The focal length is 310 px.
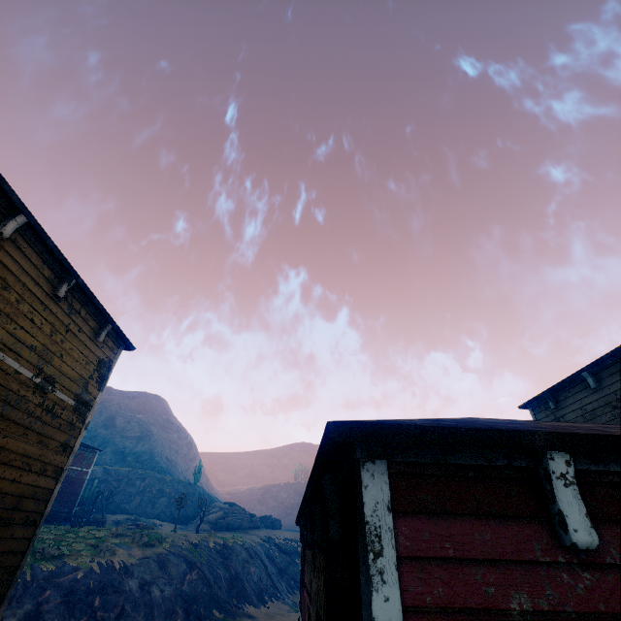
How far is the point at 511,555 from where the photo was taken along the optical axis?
70.5 inches

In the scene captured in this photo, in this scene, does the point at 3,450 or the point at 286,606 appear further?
the point at 286,606

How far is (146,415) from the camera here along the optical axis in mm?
74438

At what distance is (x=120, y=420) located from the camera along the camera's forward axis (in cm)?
6631

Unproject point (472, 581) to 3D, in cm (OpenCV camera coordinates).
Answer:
(89, 150, 172)

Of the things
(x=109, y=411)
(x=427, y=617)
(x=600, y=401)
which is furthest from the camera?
(x=109, y=411)

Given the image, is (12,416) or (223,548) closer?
(12,416)

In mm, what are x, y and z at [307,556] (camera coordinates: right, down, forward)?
(-77, 5548, 7004)

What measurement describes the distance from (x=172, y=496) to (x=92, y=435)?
24348 millimetres

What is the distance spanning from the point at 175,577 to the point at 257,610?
7058mm

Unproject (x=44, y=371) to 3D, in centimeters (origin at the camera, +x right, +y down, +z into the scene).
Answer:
(-546, 124, 637)

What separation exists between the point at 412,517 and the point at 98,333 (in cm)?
867

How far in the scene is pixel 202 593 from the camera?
2264 cm

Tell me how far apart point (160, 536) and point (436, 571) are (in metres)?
33.0

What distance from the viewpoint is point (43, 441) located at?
6477 millimetres

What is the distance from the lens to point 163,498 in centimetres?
4734

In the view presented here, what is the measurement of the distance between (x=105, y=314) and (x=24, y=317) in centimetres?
204

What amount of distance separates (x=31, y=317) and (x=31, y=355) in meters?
0.74

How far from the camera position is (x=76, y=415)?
292 inches

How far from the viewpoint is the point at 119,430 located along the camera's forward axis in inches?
2520

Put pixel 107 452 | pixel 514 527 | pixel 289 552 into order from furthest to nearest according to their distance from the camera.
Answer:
pixel 107 452, pixel 289 552, pixel 514 527

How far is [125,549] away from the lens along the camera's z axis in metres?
22.8

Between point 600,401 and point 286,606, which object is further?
point 286,606
